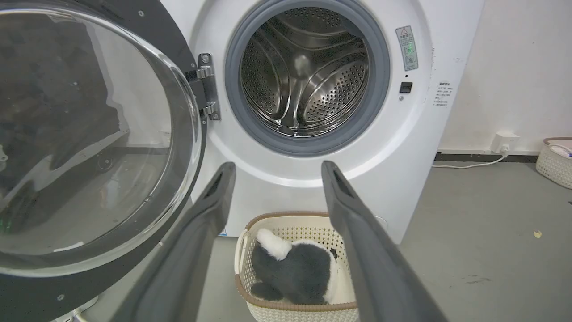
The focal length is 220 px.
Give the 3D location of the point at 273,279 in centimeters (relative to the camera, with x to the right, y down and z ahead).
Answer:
(-2.6, 29.2, 51.0)

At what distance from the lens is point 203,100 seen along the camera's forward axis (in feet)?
1.462

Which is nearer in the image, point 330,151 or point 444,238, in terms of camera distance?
point 330,151

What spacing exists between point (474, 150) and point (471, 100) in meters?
0.270

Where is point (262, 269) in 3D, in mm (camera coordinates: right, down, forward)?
(-53, 279, 532)

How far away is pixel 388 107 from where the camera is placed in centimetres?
46.1

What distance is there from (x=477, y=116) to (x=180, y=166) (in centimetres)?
123.3

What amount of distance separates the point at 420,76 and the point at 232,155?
1.445 feet

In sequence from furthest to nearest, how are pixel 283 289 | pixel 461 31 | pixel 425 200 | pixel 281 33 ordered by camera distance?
pixel 425 200, pixel 281 33, pixel 283 289, pixel 461 31

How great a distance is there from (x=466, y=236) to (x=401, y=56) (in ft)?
2.132

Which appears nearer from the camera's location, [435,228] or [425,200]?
[435,228]

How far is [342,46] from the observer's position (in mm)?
695

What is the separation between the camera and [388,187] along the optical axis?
1.758ft

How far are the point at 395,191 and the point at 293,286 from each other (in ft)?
1.090

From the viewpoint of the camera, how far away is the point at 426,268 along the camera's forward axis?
0.605m

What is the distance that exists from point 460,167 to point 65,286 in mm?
1375

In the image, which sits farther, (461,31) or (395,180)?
(395,180)

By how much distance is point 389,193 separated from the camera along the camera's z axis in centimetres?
54.4

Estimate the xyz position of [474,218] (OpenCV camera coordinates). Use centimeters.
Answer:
(67.8, 22.5, 75.3)

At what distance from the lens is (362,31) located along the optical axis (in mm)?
392

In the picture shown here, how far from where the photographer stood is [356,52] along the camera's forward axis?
2.272 feet

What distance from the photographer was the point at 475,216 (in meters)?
0.763

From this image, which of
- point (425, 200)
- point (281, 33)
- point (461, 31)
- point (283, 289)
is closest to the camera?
point (461, 31)
